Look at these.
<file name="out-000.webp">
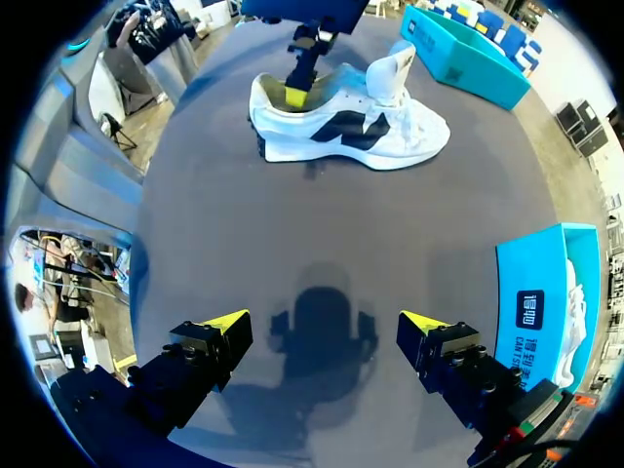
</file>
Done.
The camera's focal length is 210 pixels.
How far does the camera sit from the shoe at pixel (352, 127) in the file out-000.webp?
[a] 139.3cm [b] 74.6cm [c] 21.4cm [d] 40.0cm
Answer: [c]
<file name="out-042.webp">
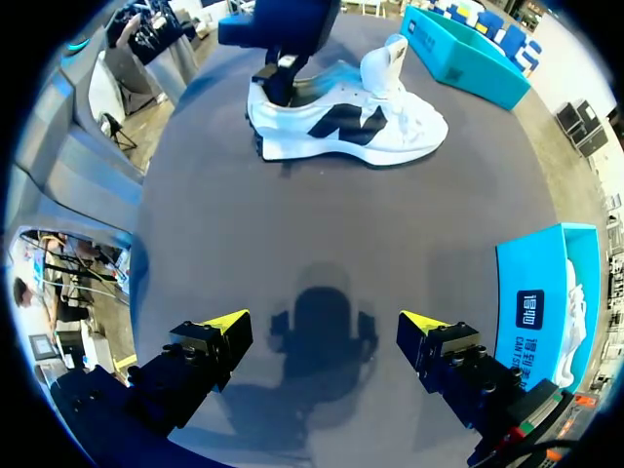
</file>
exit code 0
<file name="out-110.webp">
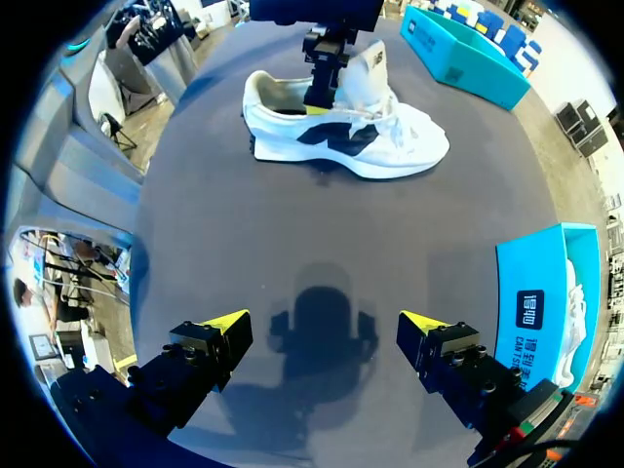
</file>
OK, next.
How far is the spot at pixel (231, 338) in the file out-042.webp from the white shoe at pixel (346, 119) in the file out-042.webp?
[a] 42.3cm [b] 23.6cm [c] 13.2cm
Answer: [b]
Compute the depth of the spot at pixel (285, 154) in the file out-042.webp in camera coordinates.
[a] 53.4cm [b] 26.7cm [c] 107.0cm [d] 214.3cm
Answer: [b]
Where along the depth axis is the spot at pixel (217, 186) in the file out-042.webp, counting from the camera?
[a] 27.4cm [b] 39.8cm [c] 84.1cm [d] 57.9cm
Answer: [a]
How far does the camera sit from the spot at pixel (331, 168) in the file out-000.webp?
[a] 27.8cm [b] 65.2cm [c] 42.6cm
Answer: [a]
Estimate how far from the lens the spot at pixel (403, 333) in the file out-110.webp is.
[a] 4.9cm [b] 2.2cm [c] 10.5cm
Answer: [c]
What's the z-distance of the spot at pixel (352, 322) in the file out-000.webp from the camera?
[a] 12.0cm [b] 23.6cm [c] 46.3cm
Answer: [b]
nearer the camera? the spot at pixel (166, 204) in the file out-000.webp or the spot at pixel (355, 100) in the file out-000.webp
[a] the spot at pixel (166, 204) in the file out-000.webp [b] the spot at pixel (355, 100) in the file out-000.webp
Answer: [b]
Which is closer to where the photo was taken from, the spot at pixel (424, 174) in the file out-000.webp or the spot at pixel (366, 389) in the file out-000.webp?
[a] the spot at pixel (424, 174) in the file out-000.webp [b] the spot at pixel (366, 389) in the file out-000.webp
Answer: [b]
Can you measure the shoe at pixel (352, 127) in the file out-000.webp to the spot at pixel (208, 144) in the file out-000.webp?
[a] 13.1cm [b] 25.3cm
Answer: [b]
